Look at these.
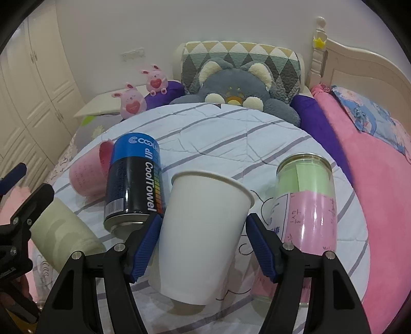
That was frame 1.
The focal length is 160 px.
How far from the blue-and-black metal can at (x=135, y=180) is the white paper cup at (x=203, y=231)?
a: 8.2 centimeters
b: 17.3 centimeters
a

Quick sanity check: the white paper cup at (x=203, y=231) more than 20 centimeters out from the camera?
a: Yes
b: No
b

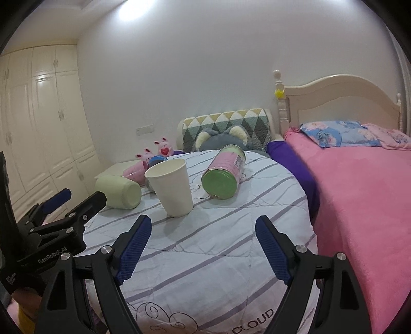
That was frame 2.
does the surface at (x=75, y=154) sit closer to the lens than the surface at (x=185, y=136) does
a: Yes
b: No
b

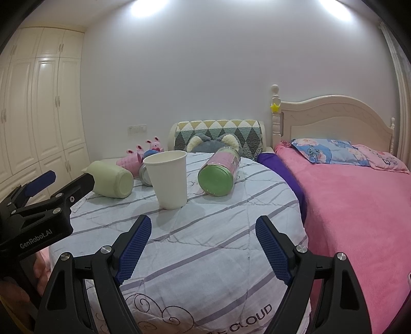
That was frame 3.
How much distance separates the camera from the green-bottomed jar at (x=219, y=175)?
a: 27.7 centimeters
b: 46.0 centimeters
a

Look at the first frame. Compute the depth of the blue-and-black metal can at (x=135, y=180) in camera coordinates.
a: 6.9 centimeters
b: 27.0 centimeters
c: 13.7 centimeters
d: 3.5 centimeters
c

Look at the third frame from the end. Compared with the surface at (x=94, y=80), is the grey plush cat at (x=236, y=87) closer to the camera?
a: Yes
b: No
a

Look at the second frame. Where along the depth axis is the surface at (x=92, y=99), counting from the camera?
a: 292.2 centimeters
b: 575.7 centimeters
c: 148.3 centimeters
c

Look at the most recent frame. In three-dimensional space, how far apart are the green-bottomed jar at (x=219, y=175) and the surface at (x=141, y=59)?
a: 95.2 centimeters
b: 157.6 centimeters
b

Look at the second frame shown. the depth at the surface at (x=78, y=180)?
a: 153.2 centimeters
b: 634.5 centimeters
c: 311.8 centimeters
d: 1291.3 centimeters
a

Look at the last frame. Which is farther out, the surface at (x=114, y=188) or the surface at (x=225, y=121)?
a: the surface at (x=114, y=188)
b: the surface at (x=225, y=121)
b

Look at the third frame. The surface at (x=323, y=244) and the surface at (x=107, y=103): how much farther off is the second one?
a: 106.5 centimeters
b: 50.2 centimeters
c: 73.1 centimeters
a

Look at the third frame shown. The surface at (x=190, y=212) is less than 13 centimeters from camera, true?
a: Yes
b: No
b

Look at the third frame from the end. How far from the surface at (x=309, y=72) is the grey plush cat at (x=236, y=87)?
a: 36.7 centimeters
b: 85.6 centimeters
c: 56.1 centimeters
c

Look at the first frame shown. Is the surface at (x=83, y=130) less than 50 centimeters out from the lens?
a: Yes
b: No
b

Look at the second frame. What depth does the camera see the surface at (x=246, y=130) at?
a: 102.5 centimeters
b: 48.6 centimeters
a

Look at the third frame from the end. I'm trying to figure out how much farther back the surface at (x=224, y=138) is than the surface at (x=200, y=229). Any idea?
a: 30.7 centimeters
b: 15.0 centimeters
b

